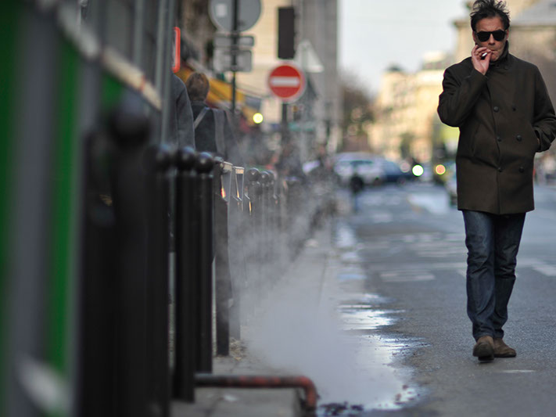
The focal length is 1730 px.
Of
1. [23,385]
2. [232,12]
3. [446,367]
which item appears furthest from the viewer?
[232,12]

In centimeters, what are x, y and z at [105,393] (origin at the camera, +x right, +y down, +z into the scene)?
(-42, 45, 425)

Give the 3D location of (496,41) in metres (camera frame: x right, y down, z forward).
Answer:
(1.12, -0.86, 8.89)

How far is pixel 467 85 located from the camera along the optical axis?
29.1ft

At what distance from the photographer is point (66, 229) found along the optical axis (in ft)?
13.3

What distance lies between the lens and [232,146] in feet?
43.7

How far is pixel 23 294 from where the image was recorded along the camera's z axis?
3624mm

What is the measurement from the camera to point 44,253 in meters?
3.75

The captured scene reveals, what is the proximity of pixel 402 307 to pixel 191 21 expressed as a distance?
97.3 ft

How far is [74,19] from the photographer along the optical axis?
4.00 metres

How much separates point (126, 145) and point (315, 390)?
3.07 m

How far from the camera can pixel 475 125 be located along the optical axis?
907 centimetres

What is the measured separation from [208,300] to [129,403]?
2540mm

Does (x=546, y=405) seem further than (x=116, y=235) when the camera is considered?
Yes

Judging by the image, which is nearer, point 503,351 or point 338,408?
point 338,408

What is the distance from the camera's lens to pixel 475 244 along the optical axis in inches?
353

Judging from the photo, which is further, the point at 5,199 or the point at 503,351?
the point at 503,351

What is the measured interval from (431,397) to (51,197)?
3.93 m

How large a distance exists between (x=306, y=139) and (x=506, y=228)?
66.5 meters

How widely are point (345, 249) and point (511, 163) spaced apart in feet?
50.8

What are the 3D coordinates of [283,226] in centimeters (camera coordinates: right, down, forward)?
(5, 18, 1725)

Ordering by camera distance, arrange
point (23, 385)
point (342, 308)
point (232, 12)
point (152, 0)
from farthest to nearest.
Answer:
1. point (232, 12)
2. point (342, 308)
3. point (152, 0)
4. point (23, 385)

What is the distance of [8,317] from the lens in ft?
11.8
